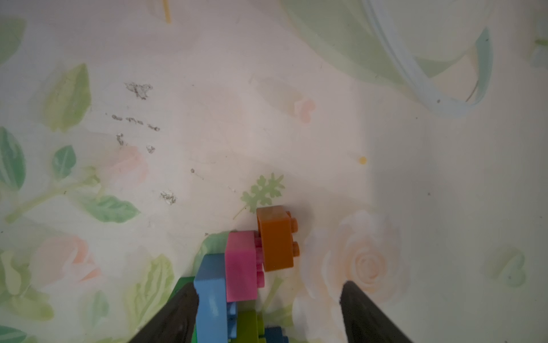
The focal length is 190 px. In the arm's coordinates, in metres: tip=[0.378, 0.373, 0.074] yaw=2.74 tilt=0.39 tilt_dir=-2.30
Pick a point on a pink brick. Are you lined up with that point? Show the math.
Pink brick: at (240, 253)
Spot straight below the gripper: (264, 258)
Gap right in the picture ≈ -0.015 m
Gap up in the picture ≈ 0.003 m
Picture right, in the arm's axes = (cos(yaw), sin(yaw)) = (cos(2.74), sin(2.74)) = (-0.920, 0.391)
Picture up, in the arm's axes = (-sin(yaw), cos(yaw)) = (-0.391, -0.920)
Move = gap right · picture right + gap up · picture up = -0.015 · (-0.920, 0.391) + 0.003 · (-0.391, -0.920) = (0.013, -0.009) m
Target = tip + move = (0.378, 0.373) + (0.013, -0.009) = (0.391, 0.364) m
Distance to move = √(0.013² + (-0.009)²) = 0.016 m
Lined up (within 0.02 m)? 0.016 < 0.02, so yes
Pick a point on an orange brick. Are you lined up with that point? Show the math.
Orange brick: at (276, 225)
Spot straight below the gripper: (264, 258)
Gap right in the picture ≈ 0.008 m
Gap up in the picture ≈ 0.020 m
Picture right, in the arm's axes = (cos(yaw), sin(yaw)) = (cos(2.74), sin(2.74)) = (-0.920, 0.391)
Picture up, in the arm's axes = (-sin(yaw), cos(yaw)) = (-0.391, -0.920)
Move = gap right · picture right + gap up · picture up = 0.008 · (-0.920, 0.391) + 0.020 · (-0.391, -0.920) = (-0.015, -0.015) m
Target = tip + move = (0.378, 0.373) + (-0.015, -0.015) = (0.363, 0.358) m
Distance to move = √((-0.015)² + (-0.015)²) = 0.021 m
Lined up (within 0.02 m)? 0.021 ≥ 0.02, so no
